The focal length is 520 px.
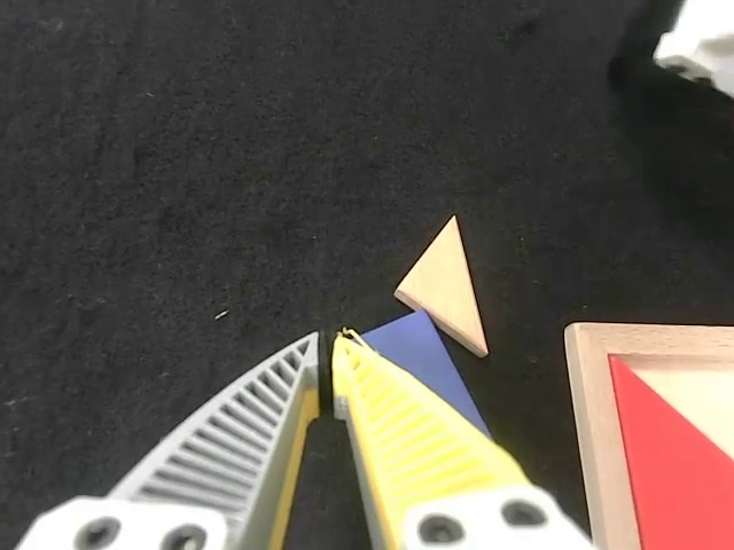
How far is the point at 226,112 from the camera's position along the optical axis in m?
0.198

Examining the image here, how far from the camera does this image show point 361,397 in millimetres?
111

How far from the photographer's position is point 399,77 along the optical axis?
0.212 m

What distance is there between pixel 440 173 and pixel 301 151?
0.053 meters

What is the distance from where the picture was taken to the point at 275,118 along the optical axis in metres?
0.199

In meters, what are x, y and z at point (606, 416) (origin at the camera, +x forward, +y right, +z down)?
(0.158, 0.076, 0.045)

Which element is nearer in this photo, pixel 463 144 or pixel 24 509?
pixel 24 509

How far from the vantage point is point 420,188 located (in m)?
0.192

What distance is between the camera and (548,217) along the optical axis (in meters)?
0.190

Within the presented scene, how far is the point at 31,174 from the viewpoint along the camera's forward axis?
18.1 centimetres

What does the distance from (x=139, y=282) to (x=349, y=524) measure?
98mm

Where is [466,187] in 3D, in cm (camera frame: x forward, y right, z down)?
(19.3, 4.1, -3.0)

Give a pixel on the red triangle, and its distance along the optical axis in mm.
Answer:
[676,453], 154 mm

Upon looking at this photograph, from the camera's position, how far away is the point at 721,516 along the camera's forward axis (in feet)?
0.485

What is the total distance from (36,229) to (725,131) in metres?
0.264

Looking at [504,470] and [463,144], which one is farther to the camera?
[463,144]

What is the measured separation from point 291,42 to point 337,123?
0.044 meters

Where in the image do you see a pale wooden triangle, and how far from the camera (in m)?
(446, 287), 0.170 m
